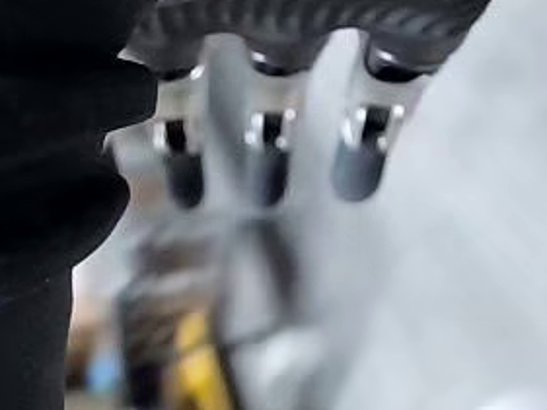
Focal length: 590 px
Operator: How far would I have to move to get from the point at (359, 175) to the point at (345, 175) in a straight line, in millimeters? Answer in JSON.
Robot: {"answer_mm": 6}
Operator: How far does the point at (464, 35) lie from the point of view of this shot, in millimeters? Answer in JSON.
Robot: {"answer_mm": 110}
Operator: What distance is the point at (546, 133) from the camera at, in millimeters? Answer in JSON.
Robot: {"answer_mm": 846}
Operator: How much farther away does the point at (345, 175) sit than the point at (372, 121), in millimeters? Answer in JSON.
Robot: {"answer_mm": 27}
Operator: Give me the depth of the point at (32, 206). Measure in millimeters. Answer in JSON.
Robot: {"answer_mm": 59}
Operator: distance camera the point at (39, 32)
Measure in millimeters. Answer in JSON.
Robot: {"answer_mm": 52}
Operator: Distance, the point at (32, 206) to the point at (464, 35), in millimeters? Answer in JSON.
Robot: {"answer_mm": 82}
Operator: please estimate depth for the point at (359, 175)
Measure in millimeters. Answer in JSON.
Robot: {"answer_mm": 183}
